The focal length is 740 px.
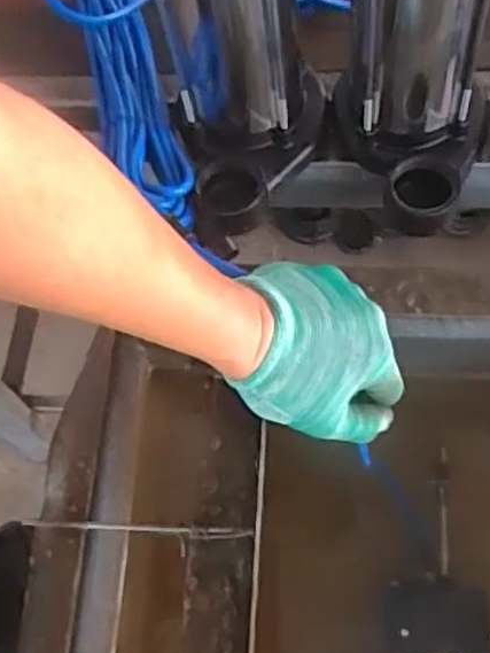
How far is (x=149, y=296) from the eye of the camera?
365 mm

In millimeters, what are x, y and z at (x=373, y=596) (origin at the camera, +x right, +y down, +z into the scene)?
(110, 232, 599)

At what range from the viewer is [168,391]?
2.212 ft

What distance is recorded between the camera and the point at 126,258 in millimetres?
344

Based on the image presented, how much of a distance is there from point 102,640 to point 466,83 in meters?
0.48

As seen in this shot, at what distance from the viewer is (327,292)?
0.47 m

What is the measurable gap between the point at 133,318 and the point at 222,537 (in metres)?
0.18

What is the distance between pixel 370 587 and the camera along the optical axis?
603mm

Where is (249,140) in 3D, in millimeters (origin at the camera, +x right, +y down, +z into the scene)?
(6, -140, 595)

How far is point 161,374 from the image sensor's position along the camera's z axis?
0.67 metres

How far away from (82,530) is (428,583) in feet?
0.98

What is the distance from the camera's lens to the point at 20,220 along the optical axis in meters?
0.30

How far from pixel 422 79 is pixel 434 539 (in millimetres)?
369

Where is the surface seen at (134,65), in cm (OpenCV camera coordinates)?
(-8.6, -20.5, 63.5)

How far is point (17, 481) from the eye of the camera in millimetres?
1363

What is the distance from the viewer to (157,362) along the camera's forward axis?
673 mm

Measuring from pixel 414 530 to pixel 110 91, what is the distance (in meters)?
0.44
